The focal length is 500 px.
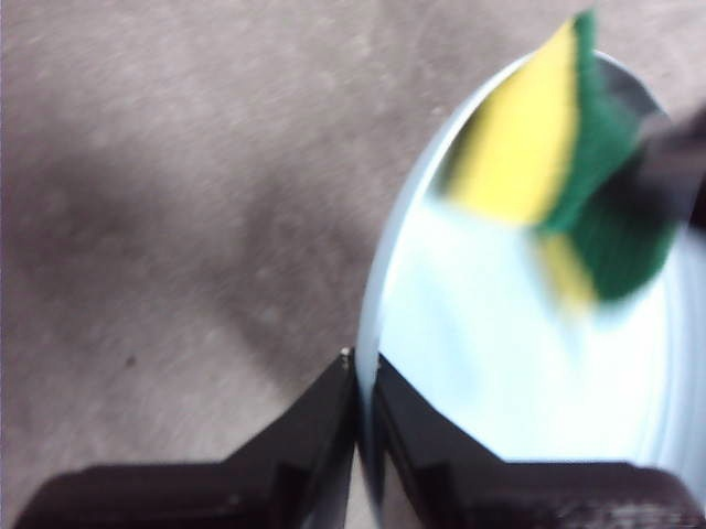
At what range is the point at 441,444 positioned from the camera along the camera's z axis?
0.083m

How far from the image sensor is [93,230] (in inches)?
9.21

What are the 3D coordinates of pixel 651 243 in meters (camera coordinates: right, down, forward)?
(0.113, -0.009, 0.197)

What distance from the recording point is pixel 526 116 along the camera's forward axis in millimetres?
156

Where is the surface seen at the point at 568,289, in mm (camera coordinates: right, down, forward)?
(76, 9, 184)

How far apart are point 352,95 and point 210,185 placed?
0.113m

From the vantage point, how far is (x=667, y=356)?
8.19 inches

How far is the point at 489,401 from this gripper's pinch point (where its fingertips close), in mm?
53

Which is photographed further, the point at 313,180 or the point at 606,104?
the point at 313,180

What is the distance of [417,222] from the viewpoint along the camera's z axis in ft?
0.473

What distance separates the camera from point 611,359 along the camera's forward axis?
19.4 centimetres

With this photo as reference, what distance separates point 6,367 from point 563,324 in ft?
0.726

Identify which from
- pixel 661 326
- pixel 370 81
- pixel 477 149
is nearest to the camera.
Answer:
pixel 477 149

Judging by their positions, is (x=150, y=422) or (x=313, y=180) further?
(x=313, y=180)

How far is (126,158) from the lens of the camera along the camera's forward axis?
249 mm

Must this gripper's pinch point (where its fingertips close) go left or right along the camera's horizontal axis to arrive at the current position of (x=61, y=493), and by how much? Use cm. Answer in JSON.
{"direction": "left", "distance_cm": 3.2}

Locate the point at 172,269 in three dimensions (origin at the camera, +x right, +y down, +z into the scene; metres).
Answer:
(-0.090, 0.002, 0.239)

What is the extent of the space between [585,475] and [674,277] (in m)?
0.190

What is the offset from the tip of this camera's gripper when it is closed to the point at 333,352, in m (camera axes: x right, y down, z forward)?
(-0.014, 0.018, 0.127)

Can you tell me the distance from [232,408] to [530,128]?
0.173 meters

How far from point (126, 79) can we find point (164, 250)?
9.7cm

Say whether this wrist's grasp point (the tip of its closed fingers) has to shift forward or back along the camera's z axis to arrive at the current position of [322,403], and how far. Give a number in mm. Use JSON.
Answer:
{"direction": "back", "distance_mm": 34}

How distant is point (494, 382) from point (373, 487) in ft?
0.221

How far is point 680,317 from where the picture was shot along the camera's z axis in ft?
0.695

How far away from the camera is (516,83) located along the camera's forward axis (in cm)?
15.0

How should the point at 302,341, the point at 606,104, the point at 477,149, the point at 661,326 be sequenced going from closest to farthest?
the point at 477,149
the point at 606,104
the point at 661,326
the point at 302,341

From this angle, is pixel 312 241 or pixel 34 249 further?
pixel 312 241
